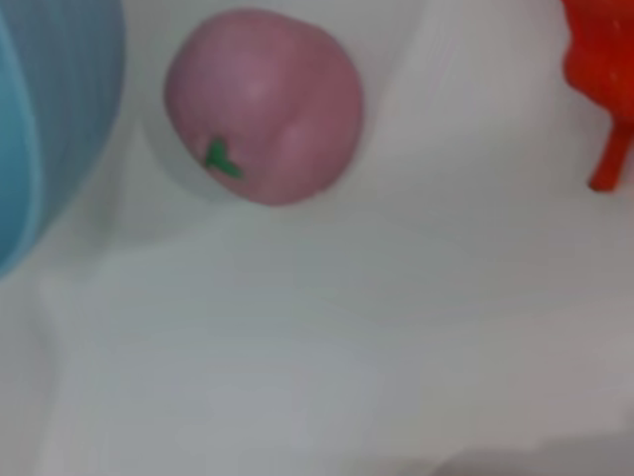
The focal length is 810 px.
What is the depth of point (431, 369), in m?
0.225
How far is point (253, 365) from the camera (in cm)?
27.4
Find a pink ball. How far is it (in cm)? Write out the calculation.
Location: (264, 106)
Edge pixels: (173, 59), (356, 150)
Span in pixels = sqrt((356 - 173)^2 + (150 - 59)^2) = 204 px
Actual span: about 6.4 cm
Depth = focal length * actual span / span in pixels = 810 * 6.4 / 204 = 25.4 cm
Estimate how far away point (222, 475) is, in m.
0.276
